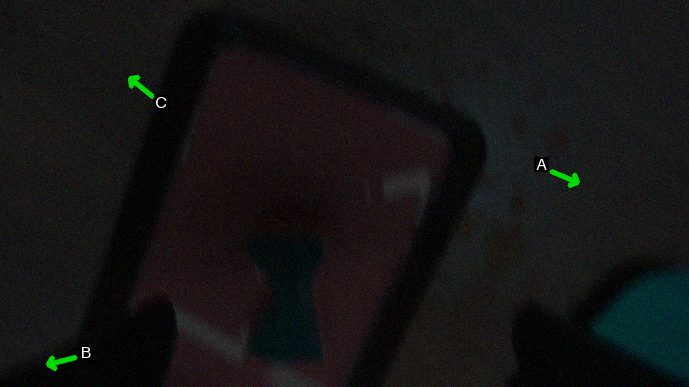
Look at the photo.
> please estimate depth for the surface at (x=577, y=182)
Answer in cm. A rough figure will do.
25 cm
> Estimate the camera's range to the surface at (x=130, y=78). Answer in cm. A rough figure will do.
23 cm
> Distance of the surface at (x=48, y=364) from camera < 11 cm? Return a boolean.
True
